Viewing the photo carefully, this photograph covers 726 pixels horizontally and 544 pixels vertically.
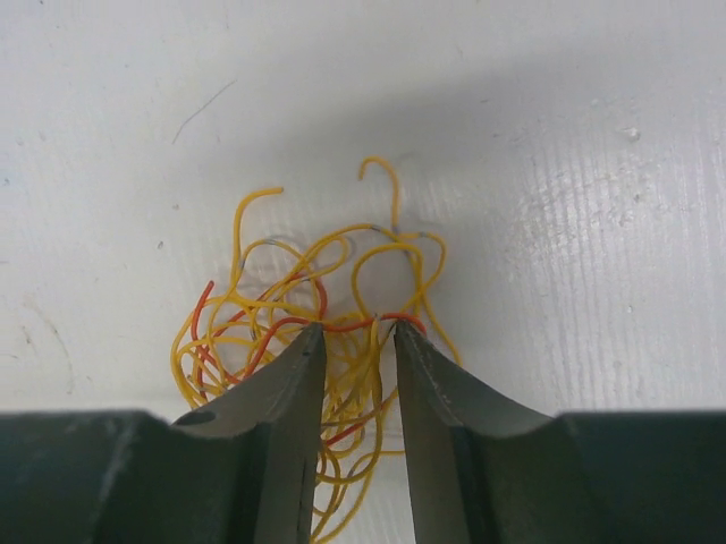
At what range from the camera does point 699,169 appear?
12.5cm

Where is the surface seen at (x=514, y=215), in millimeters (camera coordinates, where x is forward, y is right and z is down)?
(139, 47, -20)

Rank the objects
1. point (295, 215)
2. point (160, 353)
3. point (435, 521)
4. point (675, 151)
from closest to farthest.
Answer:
point (435, 521), point (675, 151), point (295, 215), point (160, 353)

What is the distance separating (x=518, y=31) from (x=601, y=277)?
3.07 inches

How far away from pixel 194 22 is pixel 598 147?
14.0 centimetres

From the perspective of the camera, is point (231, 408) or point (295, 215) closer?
point (231, 408)

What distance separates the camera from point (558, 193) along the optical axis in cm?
13.4

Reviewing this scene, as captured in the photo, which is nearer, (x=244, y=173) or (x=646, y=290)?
(x=646, y=290)

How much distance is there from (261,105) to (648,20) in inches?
4.68

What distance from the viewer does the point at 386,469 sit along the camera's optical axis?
0.540 feet

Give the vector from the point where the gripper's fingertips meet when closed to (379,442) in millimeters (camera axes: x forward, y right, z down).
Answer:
(14, 7, 43)

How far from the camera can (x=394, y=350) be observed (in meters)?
0.157

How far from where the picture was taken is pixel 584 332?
5.49 inches

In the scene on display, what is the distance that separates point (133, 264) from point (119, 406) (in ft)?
0.210

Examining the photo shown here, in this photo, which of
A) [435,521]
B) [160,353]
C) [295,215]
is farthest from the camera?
[160,353]

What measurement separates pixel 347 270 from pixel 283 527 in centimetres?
9.3

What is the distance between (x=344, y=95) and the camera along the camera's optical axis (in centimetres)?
14.5

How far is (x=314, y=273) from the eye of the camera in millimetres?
157

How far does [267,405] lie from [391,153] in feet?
0.308

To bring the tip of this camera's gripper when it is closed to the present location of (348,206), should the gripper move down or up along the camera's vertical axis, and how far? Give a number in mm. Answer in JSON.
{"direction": "up", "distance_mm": 42}

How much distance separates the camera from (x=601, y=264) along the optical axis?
0.135 meters

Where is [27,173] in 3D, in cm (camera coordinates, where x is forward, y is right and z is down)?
(18.0, -13.9, -4.3)

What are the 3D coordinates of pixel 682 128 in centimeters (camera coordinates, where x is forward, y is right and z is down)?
(12.4, 9.0, -4.2)

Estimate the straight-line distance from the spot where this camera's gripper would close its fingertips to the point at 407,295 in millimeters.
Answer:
20

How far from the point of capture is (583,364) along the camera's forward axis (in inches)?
5.55

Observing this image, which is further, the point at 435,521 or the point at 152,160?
the point at 152,160

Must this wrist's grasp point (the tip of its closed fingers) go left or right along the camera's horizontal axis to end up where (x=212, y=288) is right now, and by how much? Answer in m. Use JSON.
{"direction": "left", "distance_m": 0.056}
